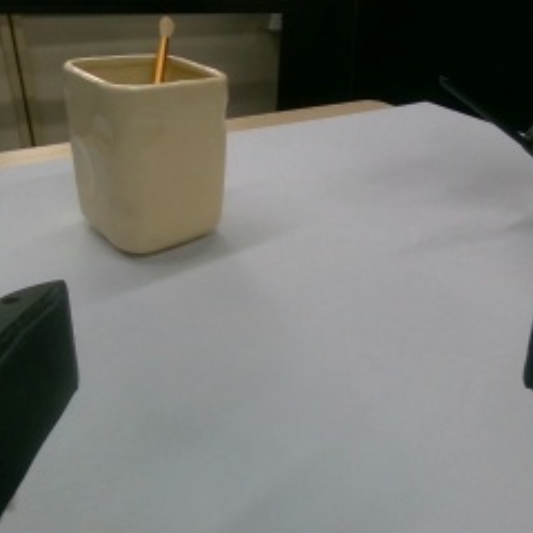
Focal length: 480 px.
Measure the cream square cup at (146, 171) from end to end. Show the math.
Physical span ~ 13.8 cm
Edges: (146, 56), (146, 252)
Span in the image = 252 - 56 = 196 px
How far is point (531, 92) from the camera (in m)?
1.040
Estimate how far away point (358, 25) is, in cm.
145.8
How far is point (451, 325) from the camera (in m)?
0.282
